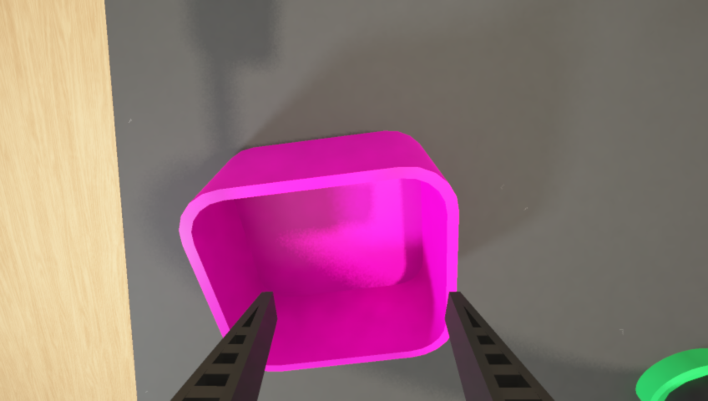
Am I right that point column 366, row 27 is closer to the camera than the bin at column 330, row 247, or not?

Yes

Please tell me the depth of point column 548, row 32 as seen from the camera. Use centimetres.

Around 18 centimetres

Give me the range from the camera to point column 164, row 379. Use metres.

Around 0.31 metres

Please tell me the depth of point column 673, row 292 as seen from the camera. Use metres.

Around 0.28 metres

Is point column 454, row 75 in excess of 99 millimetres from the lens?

Yes

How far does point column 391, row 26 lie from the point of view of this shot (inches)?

Around 7 inches

